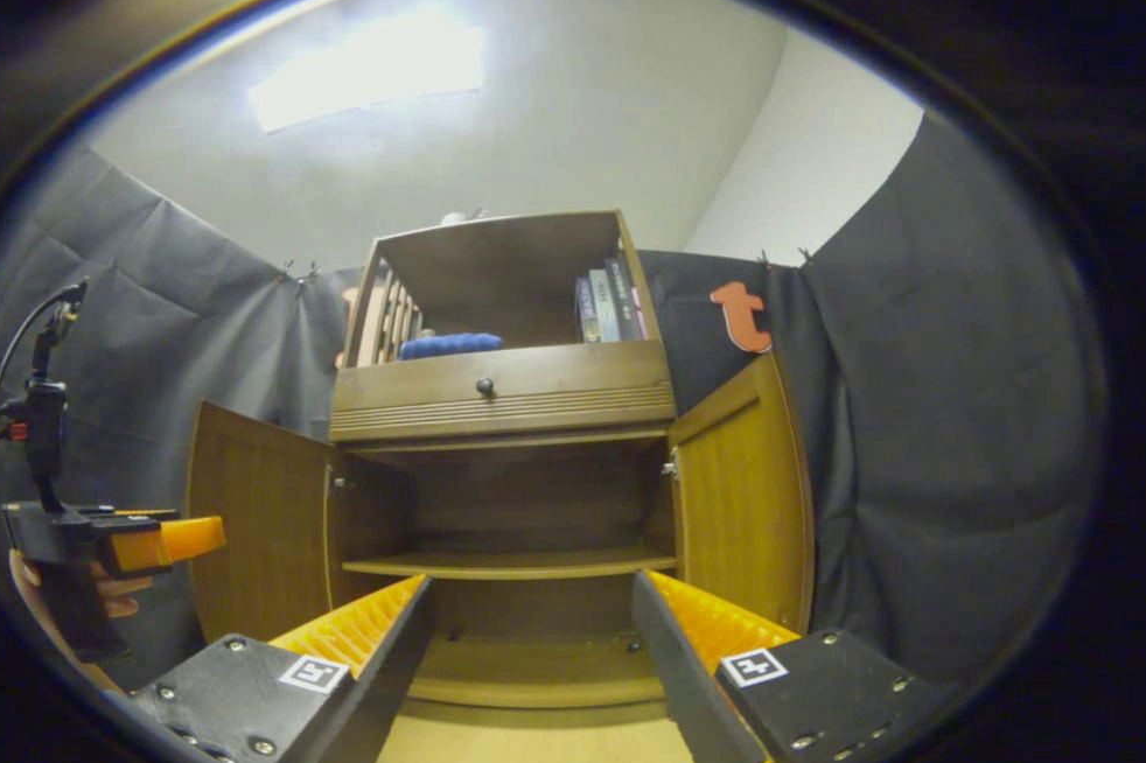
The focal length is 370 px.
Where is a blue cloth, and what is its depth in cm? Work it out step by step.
Position in the image: (449, 344)
Edges: (399, 350), (500, 338)
Span in pixels = sqrt((500 - 399)^2 + (350 - 338)^2) = 102 px
Real span: about 17.9 cm
Distance = focal length * real span / span in pixels = 370 * 17.9 / 102 = 64.9 cm
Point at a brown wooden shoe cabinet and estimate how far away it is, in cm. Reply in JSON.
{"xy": [500, 397], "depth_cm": 55.7}
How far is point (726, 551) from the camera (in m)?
0.350
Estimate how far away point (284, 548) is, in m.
0.401
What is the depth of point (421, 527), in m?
0.873
